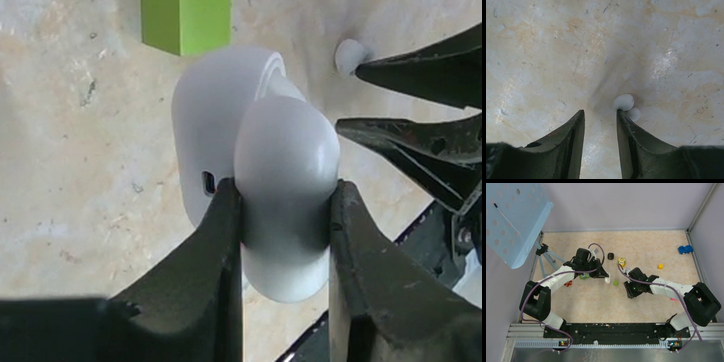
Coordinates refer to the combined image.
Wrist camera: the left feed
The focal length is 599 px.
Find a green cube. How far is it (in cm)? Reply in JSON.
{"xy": [185, 14], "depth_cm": 22.2}
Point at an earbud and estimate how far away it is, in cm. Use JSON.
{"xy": [347, 53], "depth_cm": 33.7}
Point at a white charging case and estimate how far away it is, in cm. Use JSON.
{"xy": [257, 133], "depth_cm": 12.6}
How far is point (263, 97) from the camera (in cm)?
13.2
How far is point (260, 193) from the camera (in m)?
0.128
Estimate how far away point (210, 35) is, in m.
0.233
